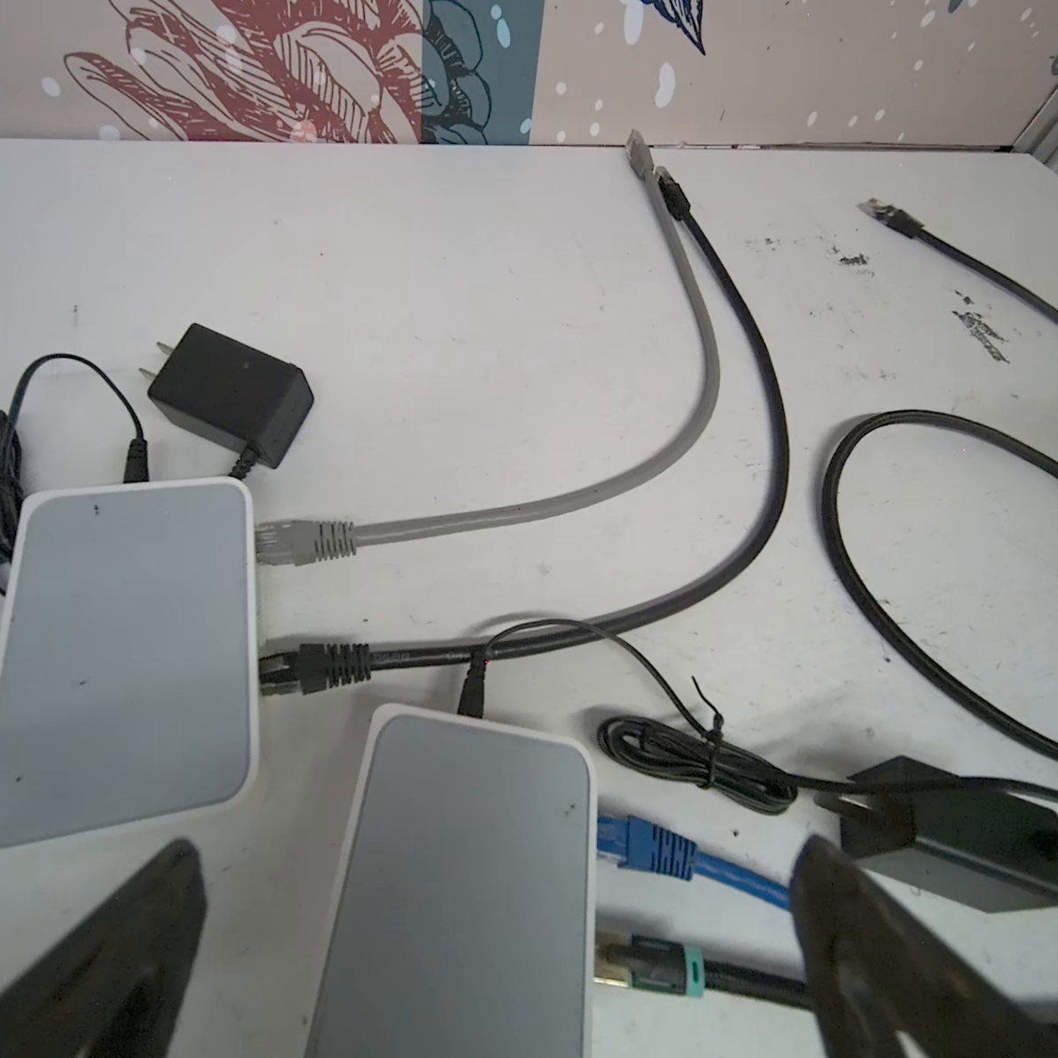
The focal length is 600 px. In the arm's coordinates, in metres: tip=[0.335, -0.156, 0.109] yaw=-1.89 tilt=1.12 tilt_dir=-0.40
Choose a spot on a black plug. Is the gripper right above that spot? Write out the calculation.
Black plug: at (226, 391)
Where the gripper would land: (441, 921)
Gap right in the picture ≈ -0.090 m
Gap up in the picture ≈ 0.162 m
Picture right, in the arm's axes = (cos(yaw), sin(yaw)) = (cos(-1.89), sin(-1.89)) = (-0.314, -0.949)
Picture up, in the arm's axes = (-sin(yaw), cos(yaw)) = (0.949, -0.314)
Move = gap right · picture right + gap up · picture up = -0.090 · (-0.314, -0.949) + 0.162 · (0.949, -0.314) = (0.182, 0.035) m
New position = tip + move = (0.335, -0.156) + (0.182, 0.035) = (0.517, -0.121) m
Distance to move = √(0.182² + 0.035²) = 0.185 m
Lined up (within 0.02 m)? 0.185 ≥ 0.02, so no
